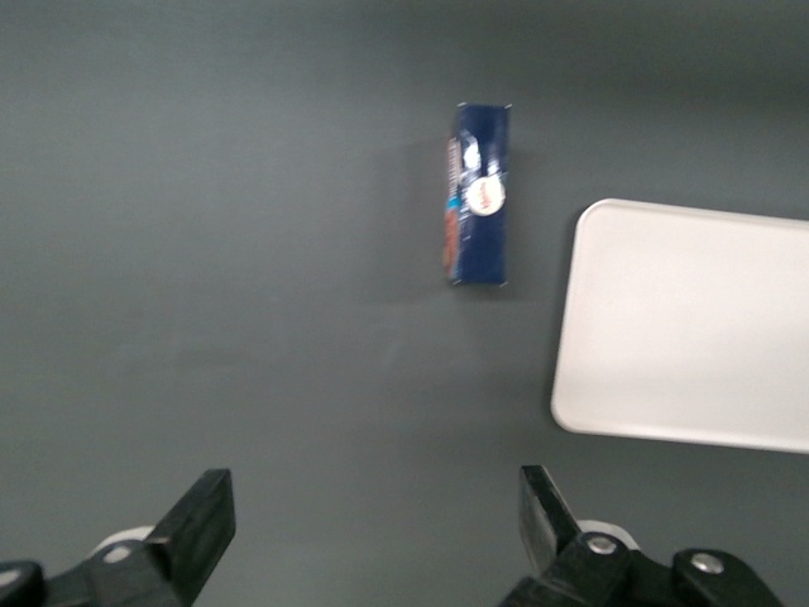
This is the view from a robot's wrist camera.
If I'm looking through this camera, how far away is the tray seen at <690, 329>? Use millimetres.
558 mm.
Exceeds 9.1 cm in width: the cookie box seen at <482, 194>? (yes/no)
No.
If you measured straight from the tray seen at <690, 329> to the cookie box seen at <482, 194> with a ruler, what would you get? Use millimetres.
300 mm.
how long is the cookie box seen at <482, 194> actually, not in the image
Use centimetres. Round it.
17 cm.
